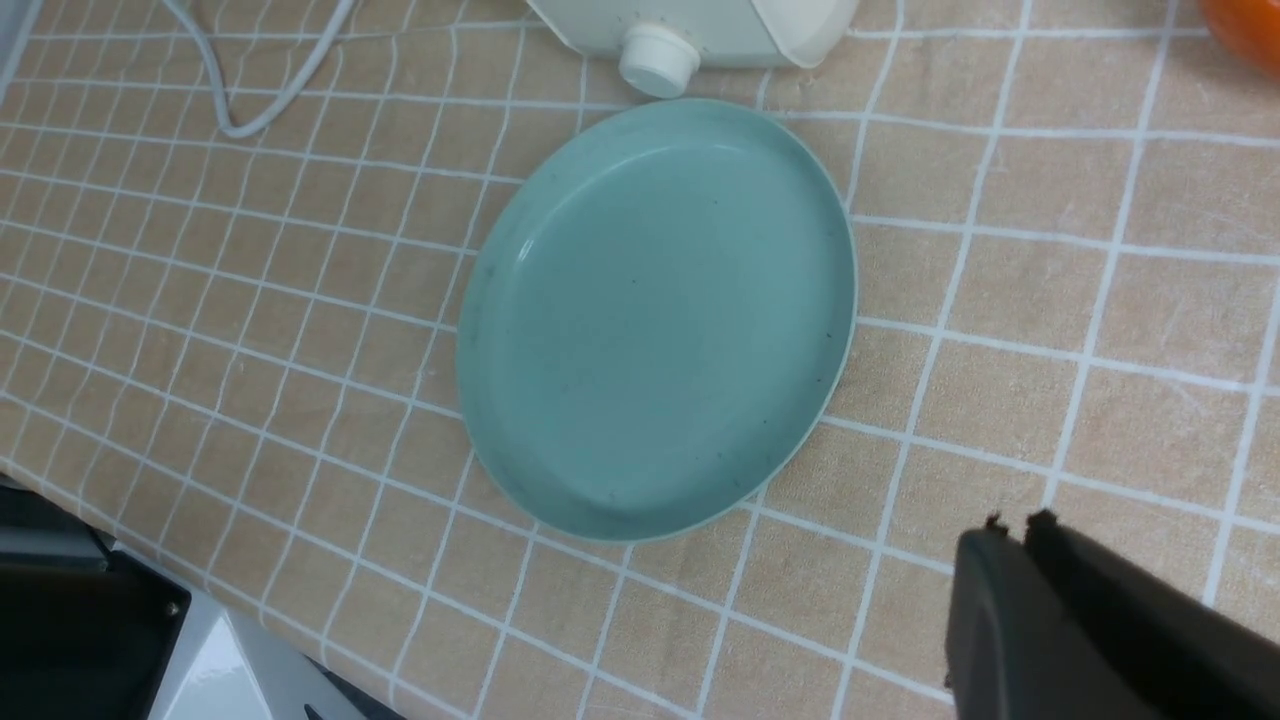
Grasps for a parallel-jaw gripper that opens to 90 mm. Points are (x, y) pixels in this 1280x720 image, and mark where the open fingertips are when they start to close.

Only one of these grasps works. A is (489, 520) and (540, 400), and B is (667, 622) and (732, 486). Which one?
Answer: A

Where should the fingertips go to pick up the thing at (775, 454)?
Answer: [[649, 99], [652, 184]]

